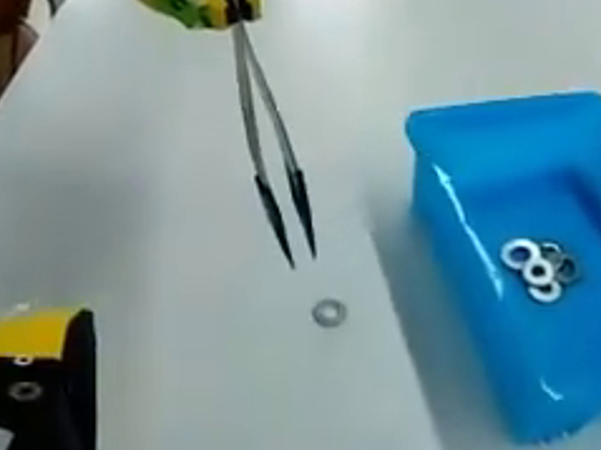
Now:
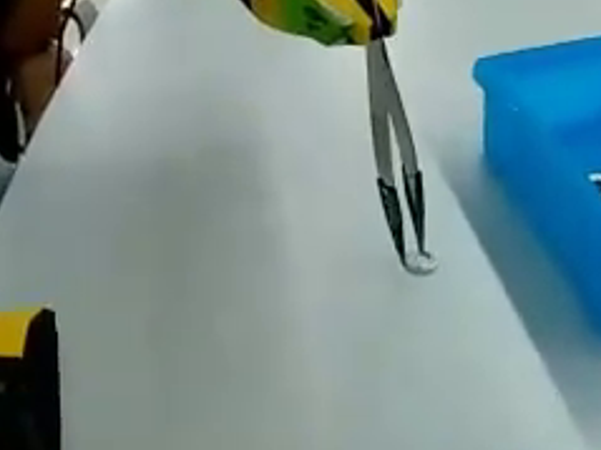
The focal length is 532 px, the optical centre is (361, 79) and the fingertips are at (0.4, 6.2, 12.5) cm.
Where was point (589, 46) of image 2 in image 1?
[532, 104]
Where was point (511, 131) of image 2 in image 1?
[436, 191]
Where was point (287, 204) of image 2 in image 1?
[207, 226]
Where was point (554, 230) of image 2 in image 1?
[466, 299]
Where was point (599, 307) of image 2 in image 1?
[502, 387]
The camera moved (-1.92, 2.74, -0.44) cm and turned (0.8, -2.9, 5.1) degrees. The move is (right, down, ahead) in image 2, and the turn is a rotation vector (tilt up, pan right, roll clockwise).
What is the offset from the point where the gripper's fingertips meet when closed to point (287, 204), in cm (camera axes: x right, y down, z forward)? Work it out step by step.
Match in image 1: (207, 226)
Lens distortion: too large to triangulate
Depth by eye: about 26.4 cm
Right of the camera: about -3.7 cm
Down from the camera: about 6.4 cm
From the fingertips = (right, down, depth) - fingertips = (-3.7, 6.4, 26.4) - (0.4, 6.2, 12.5) = (-4.1, 0.2, 13.9) cm
Would closing now pinch that exact spot? no
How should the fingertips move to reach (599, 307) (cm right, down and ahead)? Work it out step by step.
Match in image 1: (502, 387)
Lens distortion: too large to triangulate
Depth by eye: about 17.8 cm
Right of the camera: about 9.3 cm
Down from the camera: about 8.9 cm
From the fingertips = (right, down, depth) - fingertips = (9.3, 8.9, 17.8) - (0.4, 6.2, 12.5) = (8.9, 2.7, 5.3) cm
Would closing now pinch that exact spot? no
